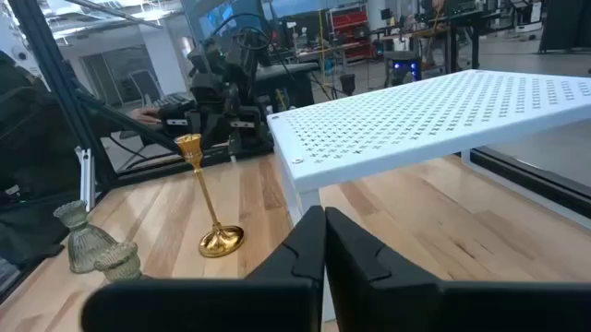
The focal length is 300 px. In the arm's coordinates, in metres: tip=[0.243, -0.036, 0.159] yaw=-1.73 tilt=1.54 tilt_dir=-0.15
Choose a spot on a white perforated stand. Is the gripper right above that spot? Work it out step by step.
White perforated stand: pixel (360, 135)
Going straight down, the gripper lands: below the image
Offset right in the image ≈ 0.043 m
Offset up in the image ≈ 0.172 m
Image right, in the arm's axes = (cos(yaw), sin(yaw)) = (cos(-1.73), sin(-1.73)) = (-0.159, -0.987)
Image up, in the arm's axes = (-sin(yaw), cos(yaw)) = (0.987, -0.159)
Move = offset right · image right + offset up · image up = 0.043 · (-0.159, -0.987) + 0.172 · (0.987, -0.159) = (0.163, -0.070) m
Goal = tip + move = (0.243, -0.036) + (0.163, -0.070) = (0.406, -0.106) m
Distance to move = √(0.163² + (-0.070)²) = 0.177 m
Lined up (within 0.02 m)? 0.177 ≥ 0.02, so no
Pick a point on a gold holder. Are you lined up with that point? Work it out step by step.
Gold holder: pixel (223, 240)
Going straight down, the gripper lands: below the image
Offset right in the image ≈ -0.145 m
Offset up in the image ≈ 0.255 m
Image right, in the arm's axes = (cos(yaw), sin(yaw)) = (cos(-1.73), sin(-1.73)) = (-0.159, -0.987)
Image up, in the arm's axes = (-sin(yaw), cos(yaw)) = (0.987, -0.159)
Move = offset right · image right + offset up · image up = -0.145 · (-0.159, -0.987) + 0.255 · (0.987, -0.159) = (0.275, 0.103) m
Goal = tip + move = (0.243, -0.036) + (0.275, 0.103) = (0.518, 0.067) m
Distance to move = √(0.275² + 0.103²) = 0.294 m
Lined up (within 0.02 m)? 0.294 ≥ 0.02, so no
